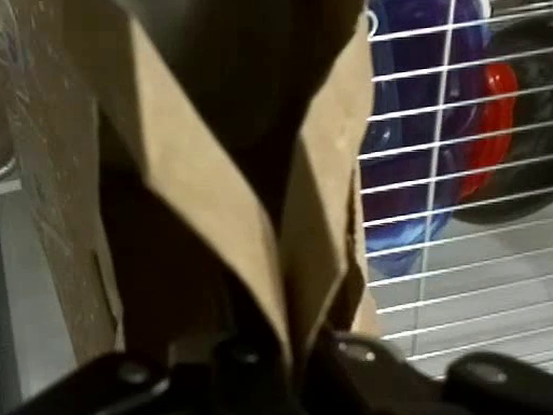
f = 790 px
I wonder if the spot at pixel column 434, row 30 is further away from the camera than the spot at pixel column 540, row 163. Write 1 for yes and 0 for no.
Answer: 0
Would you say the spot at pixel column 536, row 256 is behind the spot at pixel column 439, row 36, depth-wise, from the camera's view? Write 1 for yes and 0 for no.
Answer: 1
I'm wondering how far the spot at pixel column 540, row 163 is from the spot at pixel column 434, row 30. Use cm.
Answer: roughly 28.8 centimetres
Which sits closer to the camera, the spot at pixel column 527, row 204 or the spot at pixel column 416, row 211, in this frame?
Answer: the spot at pixel column 416, row 211
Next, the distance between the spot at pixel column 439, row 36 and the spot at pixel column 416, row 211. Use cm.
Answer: roughly 17.9 centimetres
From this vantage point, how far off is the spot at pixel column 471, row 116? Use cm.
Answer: roughly 83.4 centimetres
